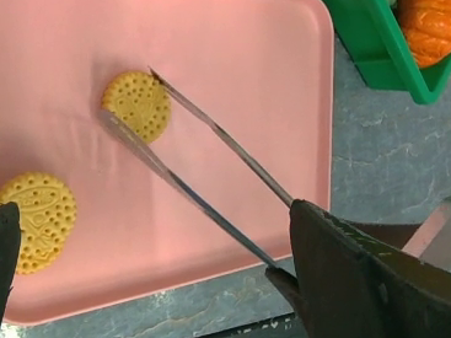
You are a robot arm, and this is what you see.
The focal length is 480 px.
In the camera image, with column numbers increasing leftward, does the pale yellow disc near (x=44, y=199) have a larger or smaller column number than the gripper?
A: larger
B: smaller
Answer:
A: larger
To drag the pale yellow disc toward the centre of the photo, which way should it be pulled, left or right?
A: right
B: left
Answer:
A: right
